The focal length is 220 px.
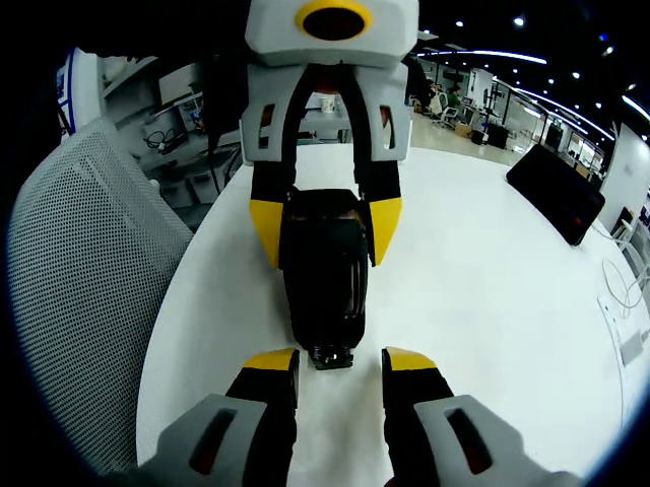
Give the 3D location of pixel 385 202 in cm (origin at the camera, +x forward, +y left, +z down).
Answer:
(12.3, -3.1, -2.7)

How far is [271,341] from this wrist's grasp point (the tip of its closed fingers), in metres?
0.050

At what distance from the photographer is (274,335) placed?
0.143 m

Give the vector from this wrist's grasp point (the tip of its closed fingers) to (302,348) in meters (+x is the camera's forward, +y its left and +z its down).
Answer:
(0.011, 0.026, 0.007)

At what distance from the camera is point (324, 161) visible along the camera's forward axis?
35.2 cm

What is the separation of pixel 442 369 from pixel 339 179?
0.888 ft

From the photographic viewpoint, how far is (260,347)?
13.5 centimetres

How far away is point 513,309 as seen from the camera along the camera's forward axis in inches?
5.78

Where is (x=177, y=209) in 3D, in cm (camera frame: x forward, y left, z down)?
(133.0, 120.9, -30.3)

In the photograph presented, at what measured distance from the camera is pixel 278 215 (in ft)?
0.394

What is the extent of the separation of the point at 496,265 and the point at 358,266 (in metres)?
0.187

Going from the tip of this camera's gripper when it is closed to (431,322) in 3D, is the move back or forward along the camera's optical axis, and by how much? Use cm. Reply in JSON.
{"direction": "forward", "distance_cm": 2.3}

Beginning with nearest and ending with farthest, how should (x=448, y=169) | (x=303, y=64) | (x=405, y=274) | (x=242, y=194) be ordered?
1. (x=303, y=64)
2. (x=405, y=274)
3. (x=242, y=194)
4. (x=448, y=169)

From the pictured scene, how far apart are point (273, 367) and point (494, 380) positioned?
0.158 m

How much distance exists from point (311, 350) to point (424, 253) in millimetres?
142

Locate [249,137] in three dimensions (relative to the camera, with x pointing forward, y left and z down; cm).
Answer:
(10.2, 4.7, -6.2)

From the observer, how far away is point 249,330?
0.473 ft

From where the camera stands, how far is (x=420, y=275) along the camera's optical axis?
18.0 centimetres

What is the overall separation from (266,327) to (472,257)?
0.688 ft

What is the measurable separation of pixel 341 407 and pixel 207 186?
144.1 cm

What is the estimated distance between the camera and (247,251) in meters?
0.203

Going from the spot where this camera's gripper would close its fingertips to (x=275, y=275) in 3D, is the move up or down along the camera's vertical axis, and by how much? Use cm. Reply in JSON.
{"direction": "up", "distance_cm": 3.8}

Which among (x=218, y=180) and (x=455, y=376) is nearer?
(x=455, y=376)

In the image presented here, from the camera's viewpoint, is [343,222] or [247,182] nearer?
[343,222]

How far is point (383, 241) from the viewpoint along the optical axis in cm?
13.3

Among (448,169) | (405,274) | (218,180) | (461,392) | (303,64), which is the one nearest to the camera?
(303,64)

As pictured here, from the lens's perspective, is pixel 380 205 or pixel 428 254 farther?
pixel 428 254
